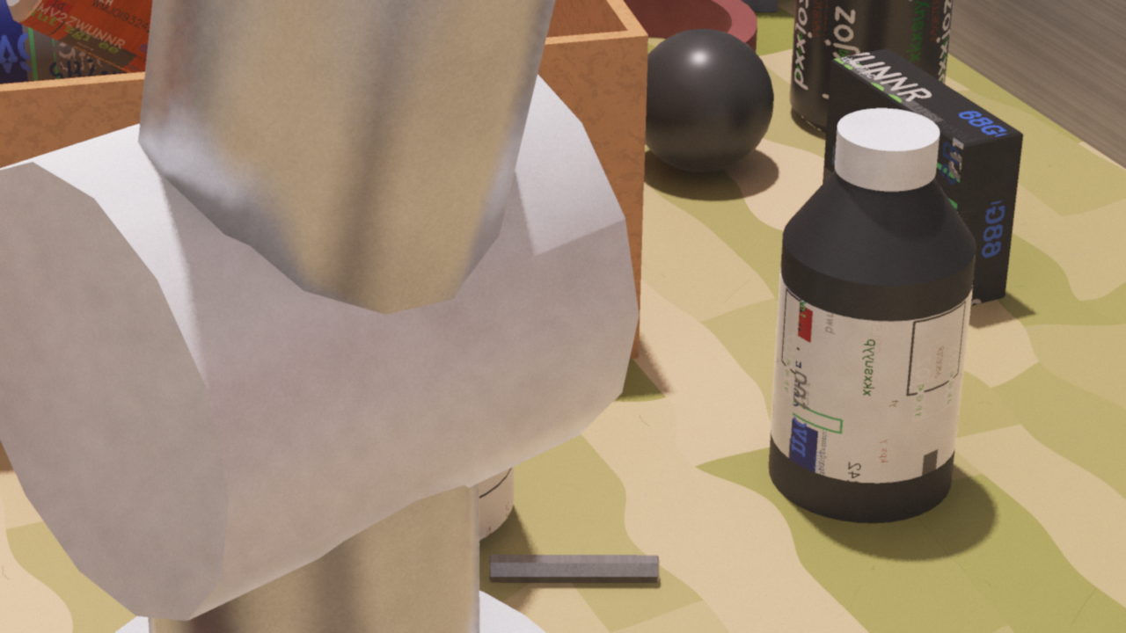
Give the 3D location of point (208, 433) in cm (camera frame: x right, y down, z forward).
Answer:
(-7.1, 2.3, 47.9)

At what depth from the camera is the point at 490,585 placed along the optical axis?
712 millimetres

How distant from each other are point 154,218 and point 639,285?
0.350 m

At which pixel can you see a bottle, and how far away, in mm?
(872, 329), 709 mm

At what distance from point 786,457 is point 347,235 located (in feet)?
0.968

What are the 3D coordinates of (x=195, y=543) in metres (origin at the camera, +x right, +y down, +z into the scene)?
(-0.076, 0.047, 0.499)

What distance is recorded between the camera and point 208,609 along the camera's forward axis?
0.515 metres

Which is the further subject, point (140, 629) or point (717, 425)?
point (717, 425)

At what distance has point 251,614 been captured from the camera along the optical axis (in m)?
0.542

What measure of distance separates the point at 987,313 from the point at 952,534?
144mm

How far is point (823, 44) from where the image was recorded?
3.184 ft

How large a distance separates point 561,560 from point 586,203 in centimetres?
20.1

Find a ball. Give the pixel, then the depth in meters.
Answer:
[705, 100], 0.924 meters

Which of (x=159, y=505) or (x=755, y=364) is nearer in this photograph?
(x=159, y=505)

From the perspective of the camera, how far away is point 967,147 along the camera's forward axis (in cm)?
82.9

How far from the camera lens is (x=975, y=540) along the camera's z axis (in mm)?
735

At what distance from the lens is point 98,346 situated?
1.650 feet

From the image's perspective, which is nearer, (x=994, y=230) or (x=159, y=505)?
(x=159, y=505)

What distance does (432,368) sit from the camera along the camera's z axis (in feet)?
1.674
